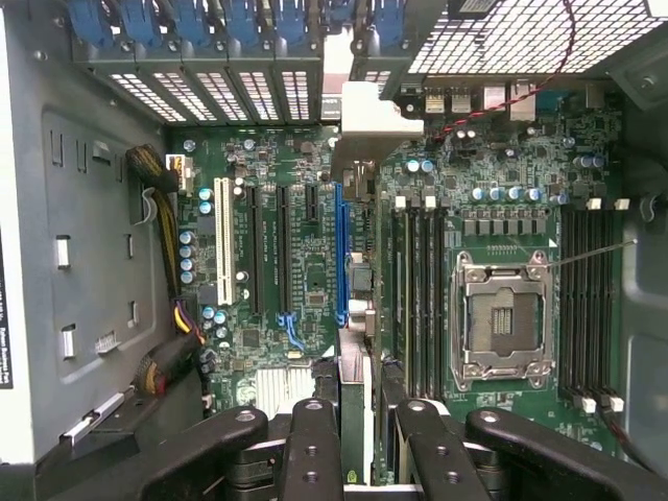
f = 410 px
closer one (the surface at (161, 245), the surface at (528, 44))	surface at (528, 44)
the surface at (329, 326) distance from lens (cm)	29.5
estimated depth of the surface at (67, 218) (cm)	17.5
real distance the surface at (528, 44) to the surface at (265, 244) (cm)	19.8
